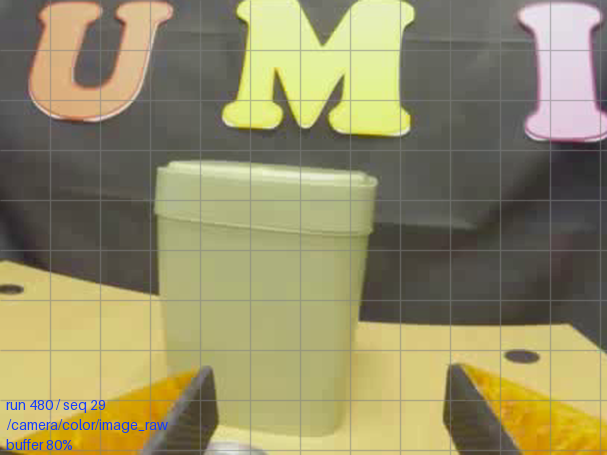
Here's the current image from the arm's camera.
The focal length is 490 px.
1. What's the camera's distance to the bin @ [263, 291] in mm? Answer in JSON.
{"value_mm": 415}
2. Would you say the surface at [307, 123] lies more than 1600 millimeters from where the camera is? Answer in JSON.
{"value": false}
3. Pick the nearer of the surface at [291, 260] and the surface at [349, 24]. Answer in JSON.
{"value": "surface at [291, 260]"}
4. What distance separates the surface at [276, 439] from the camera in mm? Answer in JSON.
{"value_mm": 447}
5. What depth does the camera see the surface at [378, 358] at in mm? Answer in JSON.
{"value_mm": 664}
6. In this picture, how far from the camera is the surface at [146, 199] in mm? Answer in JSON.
{"value_mm": 886}
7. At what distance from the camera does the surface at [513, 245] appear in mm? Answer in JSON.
{"value_mm": 805}
